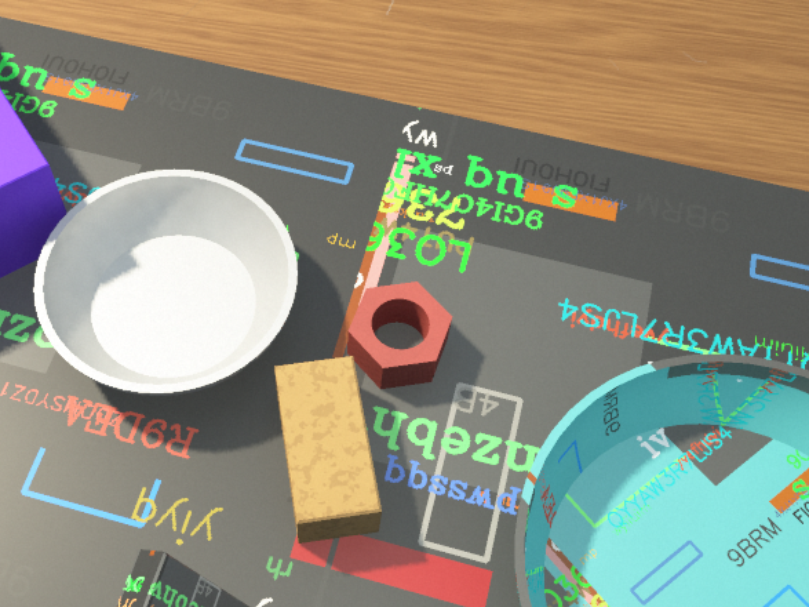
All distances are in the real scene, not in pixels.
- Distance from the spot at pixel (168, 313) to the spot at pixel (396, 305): 8.3 centimeters
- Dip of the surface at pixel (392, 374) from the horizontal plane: 90°
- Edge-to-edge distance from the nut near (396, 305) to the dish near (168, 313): 2.1 centimeters
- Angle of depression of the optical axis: 59°
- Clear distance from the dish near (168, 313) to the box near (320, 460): 0.6 centimeters
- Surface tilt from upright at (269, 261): 35°
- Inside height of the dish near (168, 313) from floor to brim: 2.0 centimeters
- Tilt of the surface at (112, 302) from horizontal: 0°
